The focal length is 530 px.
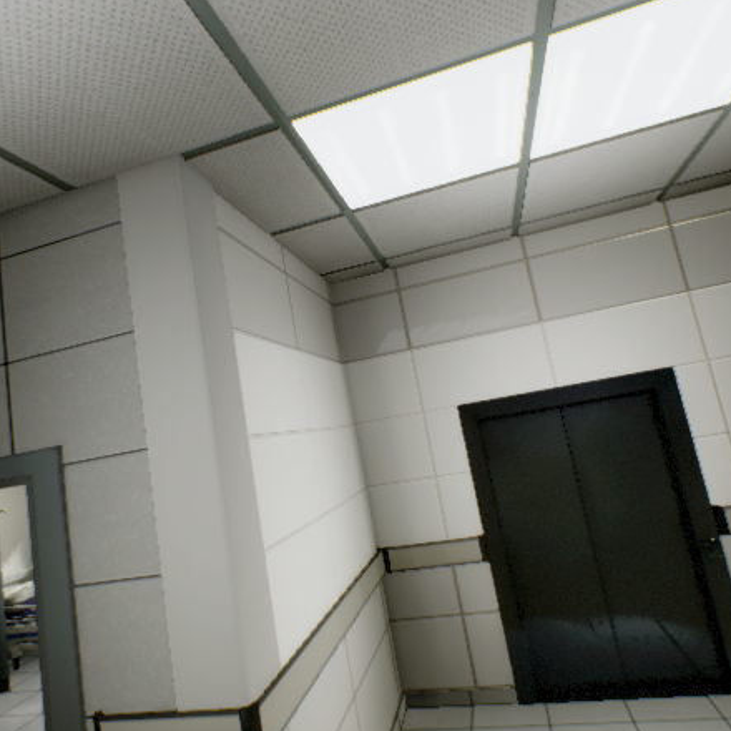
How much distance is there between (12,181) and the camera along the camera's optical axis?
83.9 inches

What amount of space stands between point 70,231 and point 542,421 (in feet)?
11.0

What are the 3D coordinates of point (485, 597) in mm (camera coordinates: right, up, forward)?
(874, -1687, 3963)

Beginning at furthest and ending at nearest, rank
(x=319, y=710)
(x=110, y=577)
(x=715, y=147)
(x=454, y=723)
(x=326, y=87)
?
(x=454, y=723) → (x=715, y=147) → (x=319, y=710) → (x=110, y=577) → (x=326, y=87)

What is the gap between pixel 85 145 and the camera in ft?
6.53

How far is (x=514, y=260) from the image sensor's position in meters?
4.12

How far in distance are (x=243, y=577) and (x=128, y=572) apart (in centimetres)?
47

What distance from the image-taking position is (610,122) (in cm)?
261

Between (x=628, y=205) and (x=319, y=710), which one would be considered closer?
(x=319, y=710)

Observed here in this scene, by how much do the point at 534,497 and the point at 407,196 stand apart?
7.94 ft

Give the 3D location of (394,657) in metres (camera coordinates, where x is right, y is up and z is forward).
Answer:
(0.21, -2.17, 4.04)

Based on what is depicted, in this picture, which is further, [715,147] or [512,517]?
[512,517]

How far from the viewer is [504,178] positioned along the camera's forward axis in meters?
3.01

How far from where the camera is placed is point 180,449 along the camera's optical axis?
2.05 meters

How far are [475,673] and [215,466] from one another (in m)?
3.00

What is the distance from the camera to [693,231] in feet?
12.7

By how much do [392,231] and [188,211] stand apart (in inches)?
64.3

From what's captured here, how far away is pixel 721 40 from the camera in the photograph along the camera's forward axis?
213 centimetres

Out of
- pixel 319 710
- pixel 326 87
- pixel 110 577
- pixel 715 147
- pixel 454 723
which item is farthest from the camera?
pixel 454 723

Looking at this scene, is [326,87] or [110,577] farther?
[110,577]

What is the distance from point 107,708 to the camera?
6.73ft

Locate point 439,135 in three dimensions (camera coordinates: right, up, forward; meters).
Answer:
(0.34, 1.05, 2.42)

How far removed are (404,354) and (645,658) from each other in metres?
2.70
